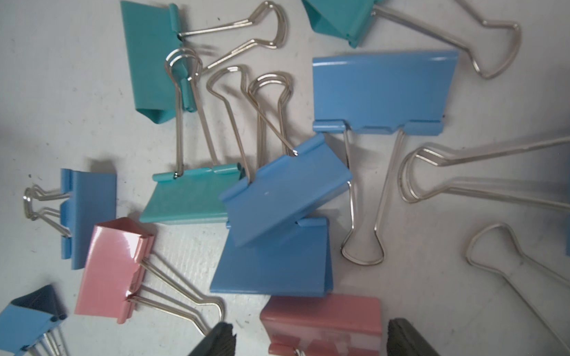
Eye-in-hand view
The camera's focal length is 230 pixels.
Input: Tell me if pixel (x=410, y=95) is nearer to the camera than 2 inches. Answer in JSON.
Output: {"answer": false}
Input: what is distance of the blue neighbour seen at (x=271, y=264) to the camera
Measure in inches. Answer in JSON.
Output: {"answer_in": 3.6}
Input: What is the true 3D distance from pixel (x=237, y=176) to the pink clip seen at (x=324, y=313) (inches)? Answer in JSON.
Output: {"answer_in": 2.6}
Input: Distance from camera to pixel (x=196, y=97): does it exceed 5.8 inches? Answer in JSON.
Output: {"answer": false}
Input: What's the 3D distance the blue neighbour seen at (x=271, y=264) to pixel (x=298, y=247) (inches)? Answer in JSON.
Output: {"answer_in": 0.5}
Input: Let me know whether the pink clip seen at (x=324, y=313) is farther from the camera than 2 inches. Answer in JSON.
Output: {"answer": true}
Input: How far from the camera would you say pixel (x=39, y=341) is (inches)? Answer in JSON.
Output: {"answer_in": 5.9}
